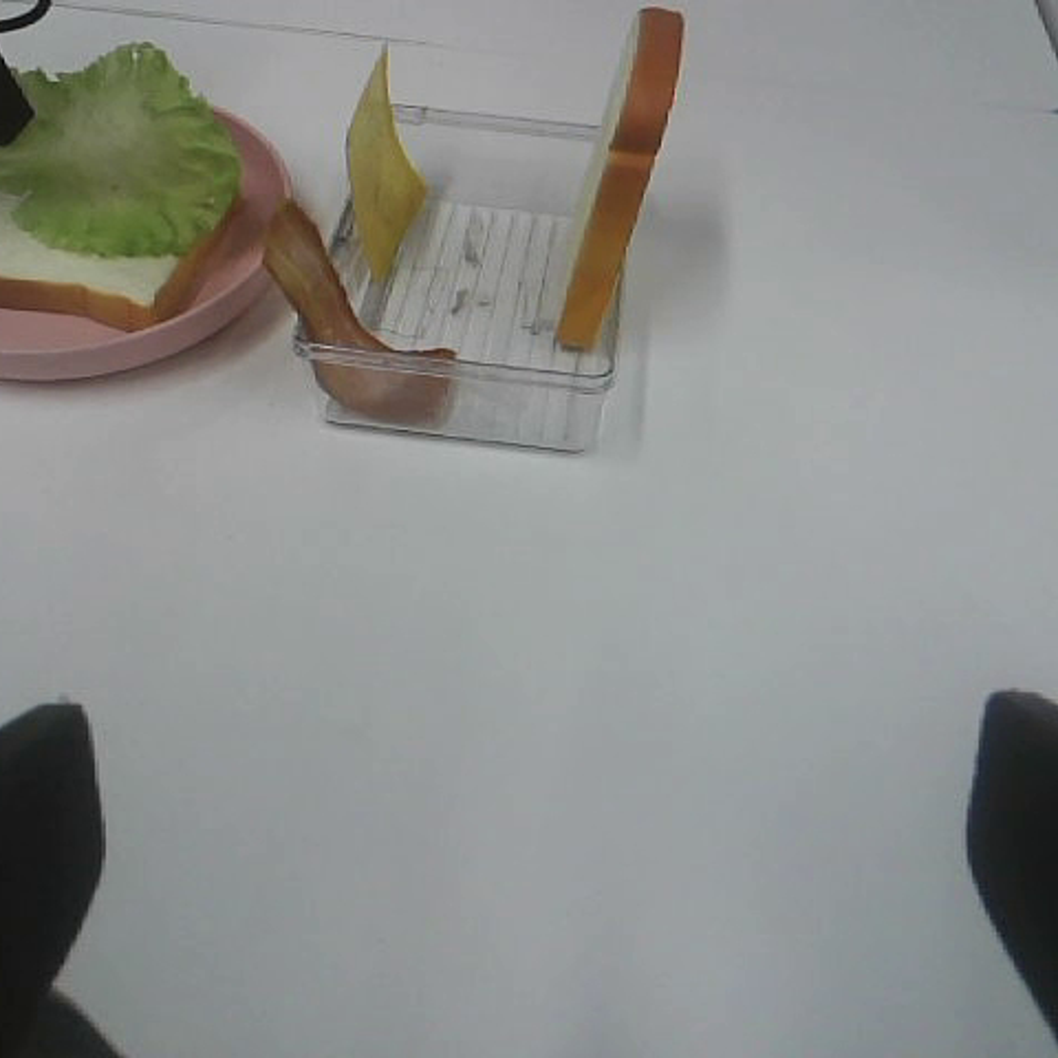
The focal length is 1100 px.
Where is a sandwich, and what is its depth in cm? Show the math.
Location: (93, 219)
Edge pixels: (30, 309), (162, 52)
Apparent span = sqrt((162 - 30)^2 + (309 - 52)^2) = 289 px
True span ≈ 13.0 cm
Distance = focal length * true span / apparent span = 1100 * 13.0 / 289 = 49.5 cm
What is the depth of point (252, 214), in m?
0.557
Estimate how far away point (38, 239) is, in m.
0.508
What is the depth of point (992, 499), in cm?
47.2
